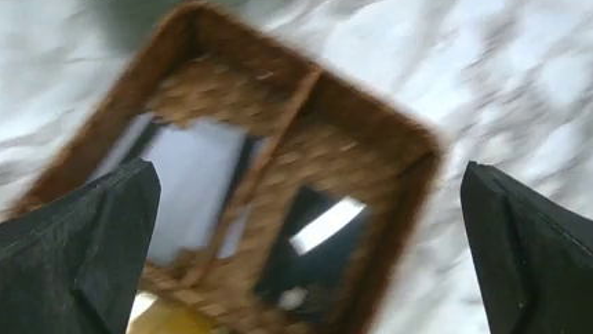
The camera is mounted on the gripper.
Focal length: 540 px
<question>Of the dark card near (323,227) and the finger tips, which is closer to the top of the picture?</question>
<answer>the finger tips</answer>
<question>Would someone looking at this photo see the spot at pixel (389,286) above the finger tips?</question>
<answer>no</answer>
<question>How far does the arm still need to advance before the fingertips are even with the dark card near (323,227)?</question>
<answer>9.7cm</answer>
